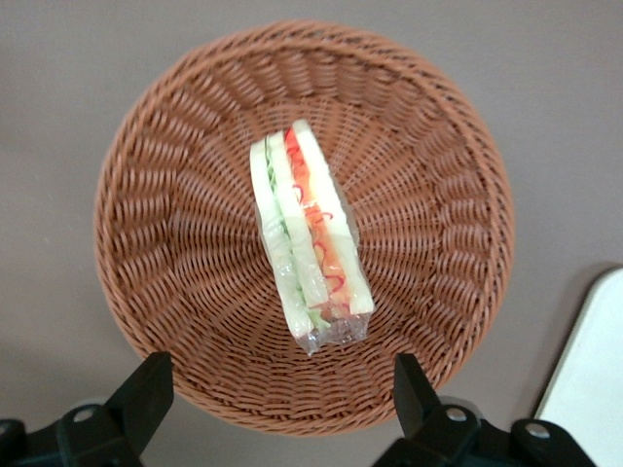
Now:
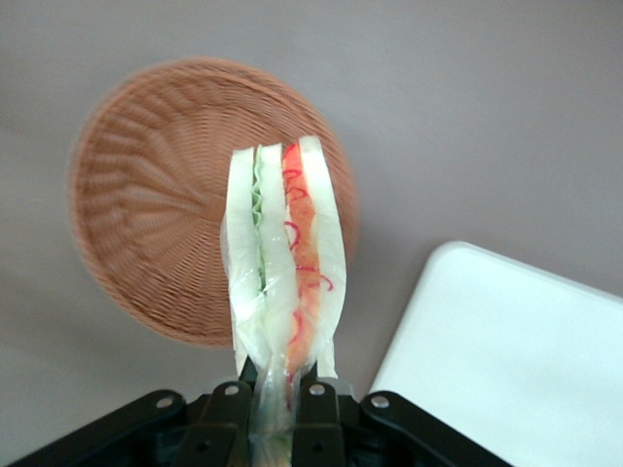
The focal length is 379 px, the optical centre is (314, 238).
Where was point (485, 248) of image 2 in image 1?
out of view
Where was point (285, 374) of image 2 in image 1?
moved
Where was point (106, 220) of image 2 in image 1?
[147, 263]
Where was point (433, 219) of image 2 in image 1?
[597, 236]
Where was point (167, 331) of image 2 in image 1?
[240, 418]
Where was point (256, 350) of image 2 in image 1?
moved
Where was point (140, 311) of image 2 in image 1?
[200, 392]
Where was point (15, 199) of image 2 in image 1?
[20, 242]
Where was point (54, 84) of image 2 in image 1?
[72, 83]
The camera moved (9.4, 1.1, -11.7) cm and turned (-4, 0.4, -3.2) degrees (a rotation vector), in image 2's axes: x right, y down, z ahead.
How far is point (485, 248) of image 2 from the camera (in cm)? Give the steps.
Same point in image 1: out of view, so can't triangulate
Depth by eye ≈ 42.8 cm
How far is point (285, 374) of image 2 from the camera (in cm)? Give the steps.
Same point in image 1: it moved, so can't triangulate
Depth by eye ≈ 13.1 cm
